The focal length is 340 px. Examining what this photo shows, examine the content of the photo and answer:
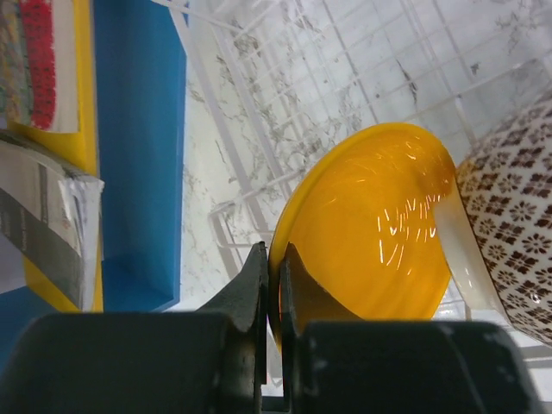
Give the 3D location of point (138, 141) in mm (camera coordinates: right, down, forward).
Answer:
(-222, -103, 523)

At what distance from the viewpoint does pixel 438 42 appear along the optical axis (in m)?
0.294

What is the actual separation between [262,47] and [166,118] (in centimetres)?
17.8

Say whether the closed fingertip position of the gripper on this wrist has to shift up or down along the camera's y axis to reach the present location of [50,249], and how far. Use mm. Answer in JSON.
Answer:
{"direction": "down", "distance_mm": 36}

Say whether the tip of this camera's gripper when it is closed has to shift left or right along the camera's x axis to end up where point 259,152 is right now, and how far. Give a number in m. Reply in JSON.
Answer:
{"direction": "left", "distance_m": 0.025}

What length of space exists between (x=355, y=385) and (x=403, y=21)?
34.9cm

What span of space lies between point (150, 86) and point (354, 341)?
52.8 cm

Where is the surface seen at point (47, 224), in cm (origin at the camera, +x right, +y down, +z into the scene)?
(-29.9, 2.1, 42.9)

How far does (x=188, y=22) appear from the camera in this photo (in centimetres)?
44.1

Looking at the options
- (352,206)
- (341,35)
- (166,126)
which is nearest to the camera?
(352,206)

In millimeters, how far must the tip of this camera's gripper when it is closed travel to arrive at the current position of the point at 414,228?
90

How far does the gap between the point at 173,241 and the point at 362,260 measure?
15.72 inches

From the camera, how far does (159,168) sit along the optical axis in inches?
20.03

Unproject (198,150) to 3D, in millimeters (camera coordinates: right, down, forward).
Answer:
(-115, -81, 474)

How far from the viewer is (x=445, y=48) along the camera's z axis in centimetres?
29.2

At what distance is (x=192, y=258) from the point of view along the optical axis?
525 mm

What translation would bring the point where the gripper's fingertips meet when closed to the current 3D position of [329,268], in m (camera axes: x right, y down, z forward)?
(0.026, 0.013, 0.025)

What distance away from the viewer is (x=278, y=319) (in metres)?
0.103

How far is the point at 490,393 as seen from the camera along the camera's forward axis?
0.029 metres

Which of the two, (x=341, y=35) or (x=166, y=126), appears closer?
(x=341, y=35)

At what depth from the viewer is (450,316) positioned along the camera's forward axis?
32.9cm

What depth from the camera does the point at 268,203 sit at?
0.426 metres

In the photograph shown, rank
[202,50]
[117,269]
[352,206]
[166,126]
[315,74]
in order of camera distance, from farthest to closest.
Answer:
[117,269]
[166,126]
[202,50]
[315,74]
[352,206]

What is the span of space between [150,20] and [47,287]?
16.00 inches

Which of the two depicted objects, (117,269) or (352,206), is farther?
(117,269)

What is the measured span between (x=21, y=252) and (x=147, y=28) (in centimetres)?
39.4

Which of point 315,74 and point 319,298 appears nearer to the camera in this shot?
point 319,298
